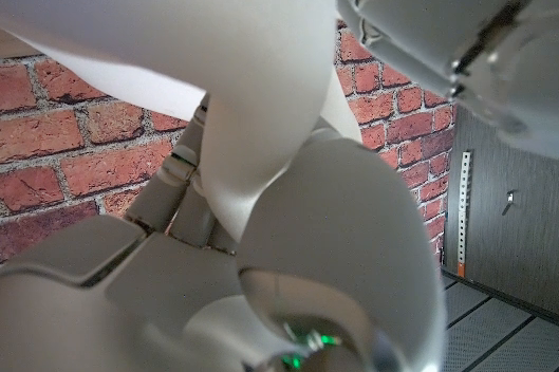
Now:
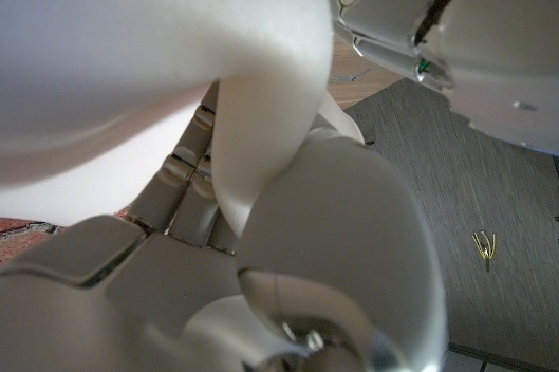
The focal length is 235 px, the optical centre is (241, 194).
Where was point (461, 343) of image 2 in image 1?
[512, 295]
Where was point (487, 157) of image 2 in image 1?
out of view
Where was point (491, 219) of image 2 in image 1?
out of view
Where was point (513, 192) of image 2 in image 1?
out of view
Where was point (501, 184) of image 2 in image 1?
out of view
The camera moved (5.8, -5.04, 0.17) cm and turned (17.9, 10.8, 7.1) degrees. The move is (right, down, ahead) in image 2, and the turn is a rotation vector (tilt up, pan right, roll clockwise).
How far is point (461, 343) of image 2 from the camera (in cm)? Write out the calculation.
In image 1: (512, 295)
Lens distortion: small, but non-square pixels can throw off triangulation
Depth ~ 165.7 cm
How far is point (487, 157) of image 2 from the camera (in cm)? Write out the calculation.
In image 1: out of view, so can't triangulate
Depth ~ 132.6 cm
